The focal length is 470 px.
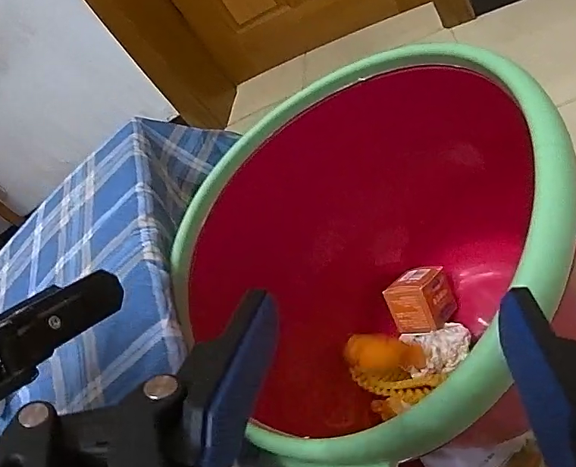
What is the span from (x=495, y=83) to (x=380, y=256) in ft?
0.761

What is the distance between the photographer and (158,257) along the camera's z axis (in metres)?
0.286

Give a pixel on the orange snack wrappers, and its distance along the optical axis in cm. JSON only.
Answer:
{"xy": [384, 353], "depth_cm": 38.3}

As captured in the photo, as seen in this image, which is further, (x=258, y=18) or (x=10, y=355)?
(x=258, y=18)

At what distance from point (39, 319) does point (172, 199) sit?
0.255 m

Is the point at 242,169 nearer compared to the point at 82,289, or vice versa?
the point at 82,289

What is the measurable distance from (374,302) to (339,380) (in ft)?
0.295

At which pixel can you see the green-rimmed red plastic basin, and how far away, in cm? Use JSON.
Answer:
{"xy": [554, 138], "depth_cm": 15.8}

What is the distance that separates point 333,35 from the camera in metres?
1.486

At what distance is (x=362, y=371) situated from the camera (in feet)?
1.257

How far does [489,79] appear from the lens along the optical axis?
21.3cm

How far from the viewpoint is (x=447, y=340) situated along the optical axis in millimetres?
381

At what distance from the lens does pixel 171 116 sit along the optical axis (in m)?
1.535

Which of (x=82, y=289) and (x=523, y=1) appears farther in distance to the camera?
(x=523, y=1)

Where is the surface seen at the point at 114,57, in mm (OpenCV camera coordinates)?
(-585, -538, 1356)

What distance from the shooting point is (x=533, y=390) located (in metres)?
0.084

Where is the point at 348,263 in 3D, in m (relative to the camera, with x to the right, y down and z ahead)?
(0.053, 0.027, 0.409)

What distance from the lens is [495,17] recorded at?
1.102 m

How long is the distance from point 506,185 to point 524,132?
10.9 cm
